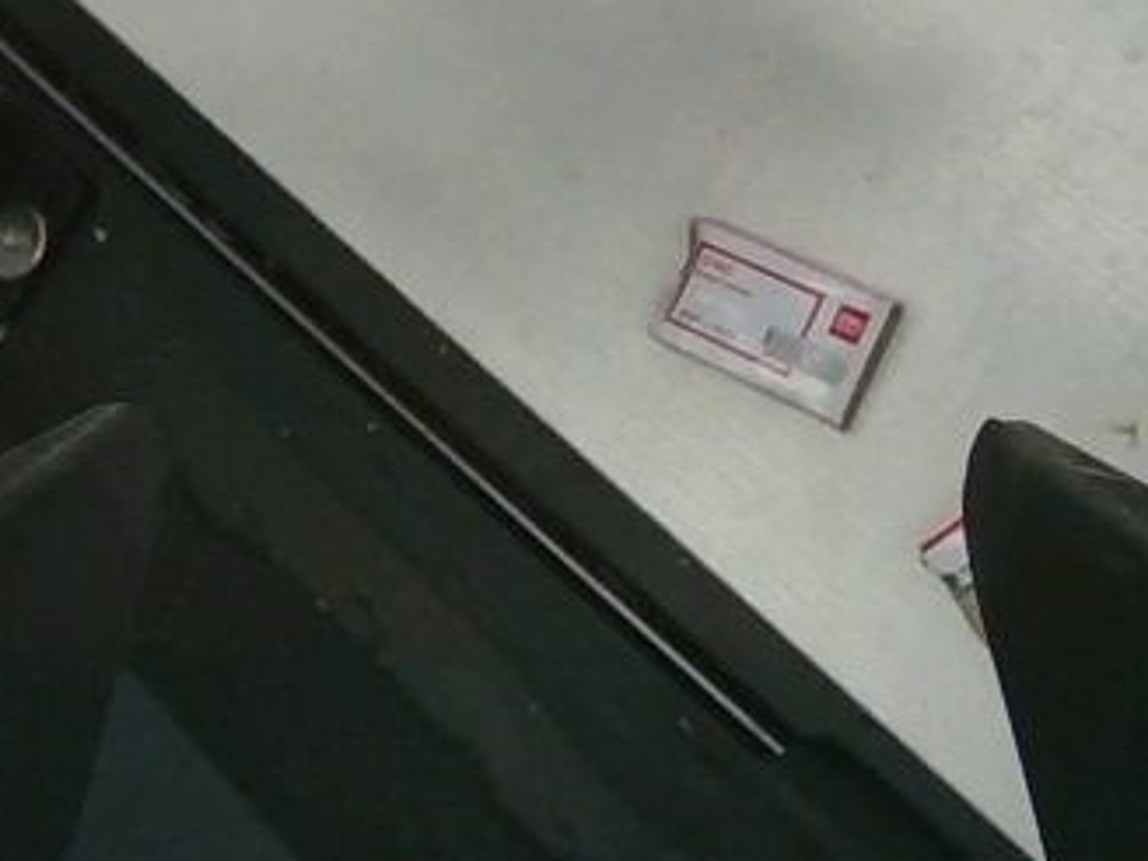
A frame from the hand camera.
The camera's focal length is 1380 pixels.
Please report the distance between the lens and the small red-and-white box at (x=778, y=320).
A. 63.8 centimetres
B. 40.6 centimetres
B
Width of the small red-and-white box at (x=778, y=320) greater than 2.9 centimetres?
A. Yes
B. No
A
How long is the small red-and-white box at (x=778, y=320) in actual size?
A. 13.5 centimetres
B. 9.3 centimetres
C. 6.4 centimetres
C
